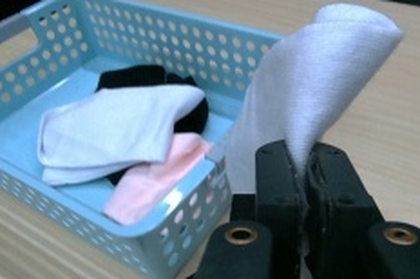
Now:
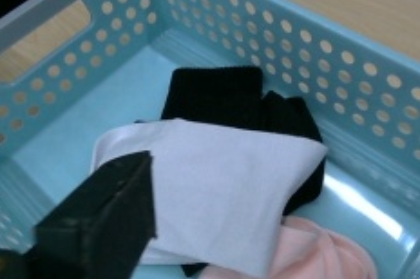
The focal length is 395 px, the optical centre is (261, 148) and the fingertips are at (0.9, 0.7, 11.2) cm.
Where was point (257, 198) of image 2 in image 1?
[157, 119]
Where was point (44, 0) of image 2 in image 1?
[5, 25]
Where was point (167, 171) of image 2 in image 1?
[97, 118]
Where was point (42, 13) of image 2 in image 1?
[4, 34]
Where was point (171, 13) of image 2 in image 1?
[98, 43]
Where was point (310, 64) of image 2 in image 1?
[202, 52]
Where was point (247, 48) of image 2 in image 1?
[152, 53]
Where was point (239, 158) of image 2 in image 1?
[145, 101]
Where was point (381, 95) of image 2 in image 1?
[247, 60]
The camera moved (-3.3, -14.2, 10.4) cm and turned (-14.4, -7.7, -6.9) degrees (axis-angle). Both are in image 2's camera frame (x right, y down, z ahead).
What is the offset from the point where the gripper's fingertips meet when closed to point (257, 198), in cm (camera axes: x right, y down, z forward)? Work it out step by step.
Match in image 1: (157, 119)
Lens distortion: small
With the camera's turn undone = (157, 119) rotated by (14.4, 7.7, 6.9) degrees = (219, 8)
Parallax in y = 8 − 198 = -190 px
Pixels from centre = 8 − 148 = -140 px
Depth = (focal length × move down − pixels from centre × move ahead) ÷ parallax = (395 × (-14.2) − (-140) × 10.4) ÷ (-190) = (-5609 − (-1456)) ÷ (-190) = -4153 ÷ (-190) = 21.9 cm
Right of the camera = (x − centre x) × depth ÷ focal length = (257 − 261) × 21.9 ÷ 395 = -0.2 cm
Down from the camera = (y − centre y) × depth ÷ focal length = (198 − 148) × 21.9 ÷ 395 = 2.8 cm
From the fingertips = (right, down, depth) − fingertips = (-0.2, 2.8, 21.9) − (0.9, 0.7, 11.2) = (-1.1, 2.1, 10.7) cm
Between the fingers? no
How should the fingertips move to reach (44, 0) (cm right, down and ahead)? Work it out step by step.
Match in image 1: (5, 25)
Lens distortion: small
With the camera's turn undone = (5, 25) rotated by (14.4, 7.7, 6.9) degrees = (72, -111)
Parallax in y = -111 − 0 = -111 px
Pixels from centre = -111 − 148 = -259 px
Depth = (focal length × move down − pixels from centre × move ahead) ÷ parallax = (395 × (-14.2) − (-259) × 10.4) ÷ (-111) = (-5609 − (-2693.6)) ÷ (-111) = -2915.4 ÷ (-111) = 26.3 cm
Right of the camera ≈ -14.6 cm
Down from the camera ≈ -9.9 cm
From the fingertips = (right, down, depth) − fingertips = (-14.6, -9.9, 26.3) − (0.9, 0.7, 11.2) = (-15.5, -10.6, 15.1) cm
Between the fingers? no
